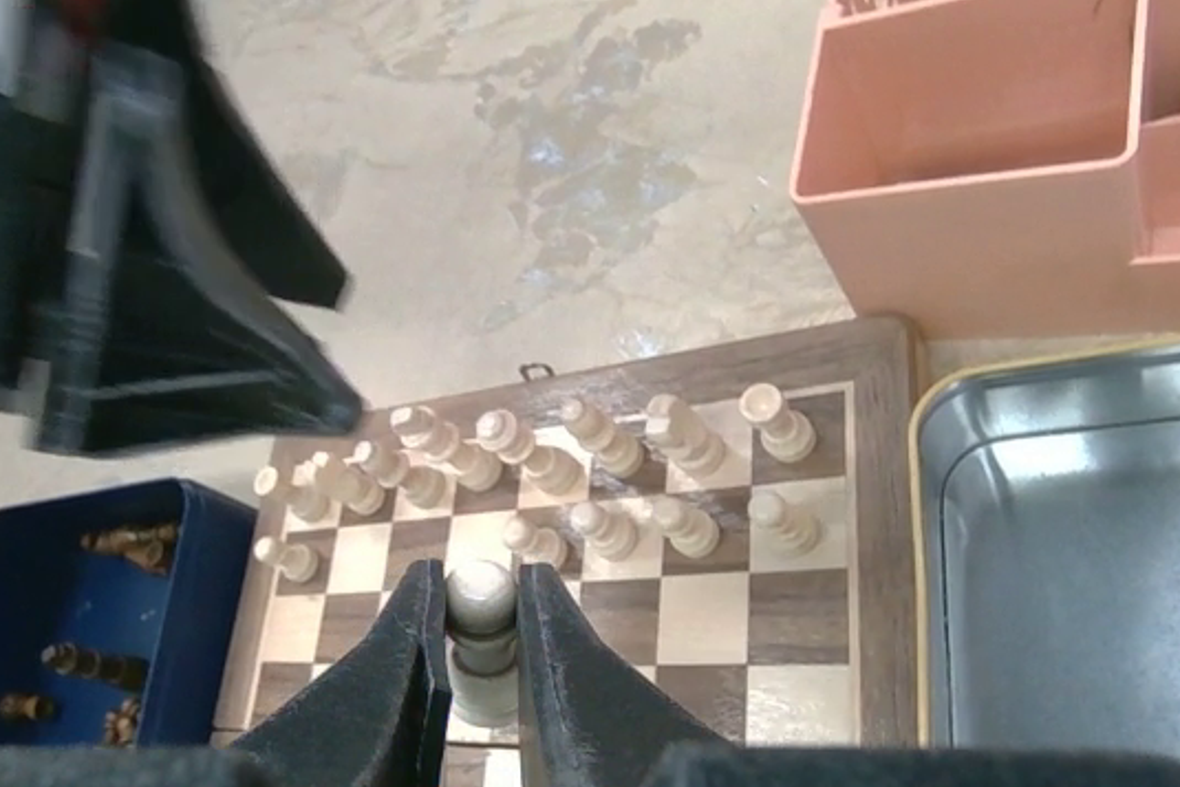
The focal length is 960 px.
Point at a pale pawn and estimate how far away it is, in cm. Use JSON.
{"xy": [680, 521], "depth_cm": 31.4}
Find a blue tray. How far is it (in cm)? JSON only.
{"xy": [51, 594], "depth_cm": 54.9}
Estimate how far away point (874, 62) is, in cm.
29.2
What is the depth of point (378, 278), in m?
0.502
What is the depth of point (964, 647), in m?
0.284
